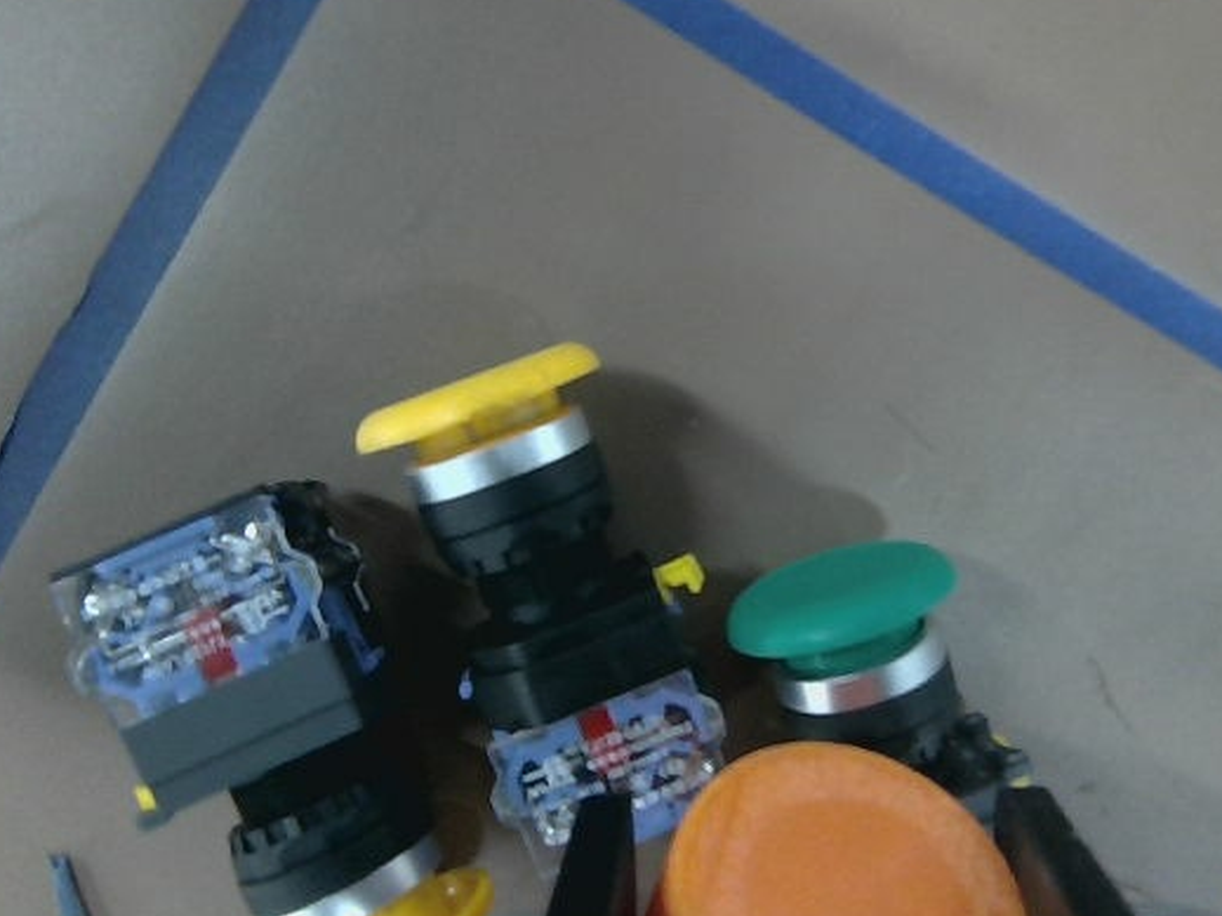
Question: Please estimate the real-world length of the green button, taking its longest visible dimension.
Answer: about 3.7 cm

